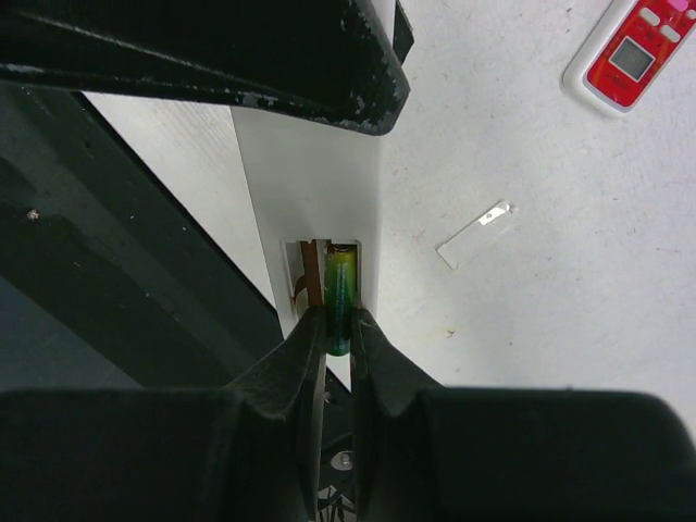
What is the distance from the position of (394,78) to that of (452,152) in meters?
0.23

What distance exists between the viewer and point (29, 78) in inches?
2.59

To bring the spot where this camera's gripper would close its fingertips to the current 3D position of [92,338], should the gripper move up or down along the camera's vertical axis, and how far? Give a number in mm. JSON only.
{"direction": "down", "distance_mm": 44}

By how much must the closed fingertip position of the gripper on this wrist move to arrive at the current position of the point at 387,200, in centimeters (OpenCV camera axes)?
(3.3, -6.1, 15.6)

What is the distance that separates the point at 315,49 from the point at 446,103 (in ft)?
0.73

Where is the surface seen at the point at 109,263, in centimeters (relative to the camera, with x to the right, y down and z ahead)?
(-16.9, 0.3, 30.4)

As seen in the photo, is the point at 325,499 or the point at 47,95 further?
the point at 325,499

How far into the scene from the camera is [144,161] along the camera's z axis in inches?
10.76

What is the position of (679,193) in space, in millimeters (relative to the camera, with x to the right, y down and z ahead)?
(259, -52, 329)

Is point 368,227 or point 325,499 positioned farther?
point 325,499

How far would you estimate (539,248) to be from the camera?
0.34 metres

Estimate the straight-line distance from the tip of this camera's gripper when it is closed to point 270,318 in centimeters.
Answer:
20.6

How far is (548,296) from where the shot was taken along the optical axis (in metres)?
0.36

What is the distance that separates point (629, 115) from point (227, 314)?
32.6 centimetres

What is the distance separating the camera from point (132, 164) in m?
0.28

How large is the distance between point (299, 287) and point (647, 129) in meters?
0.30

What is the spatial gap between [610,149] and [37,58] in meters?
0.34

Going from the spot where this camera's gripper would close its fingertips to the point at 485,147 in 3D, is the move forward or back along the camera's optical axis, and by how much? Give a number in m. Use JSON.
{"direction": "forward", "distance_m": 0.144}

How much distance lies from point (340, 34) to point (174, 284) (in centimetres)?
28.3

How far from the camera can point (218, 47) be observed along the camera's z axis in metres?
0.07

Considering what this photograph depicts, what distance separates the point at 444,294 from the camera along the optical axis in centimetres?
35.1

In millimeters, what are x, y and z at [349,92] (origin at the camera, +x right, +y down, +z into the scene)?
(1, -31, 81)

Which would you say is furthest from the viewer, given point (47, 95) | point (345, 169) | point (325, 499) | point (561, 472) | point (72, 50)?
point (325, 499)

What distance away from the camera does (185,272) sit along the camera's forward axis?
1.035 ft

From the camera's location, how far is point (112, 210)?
286 millimetres

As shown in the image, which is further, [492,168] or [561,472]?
[492,168]

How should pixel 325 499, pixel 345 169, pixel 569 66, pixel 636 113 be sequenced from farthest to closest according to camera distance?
pixel 325 499 > pixel 636 113 > pixel 569 66 > pixel 345 169
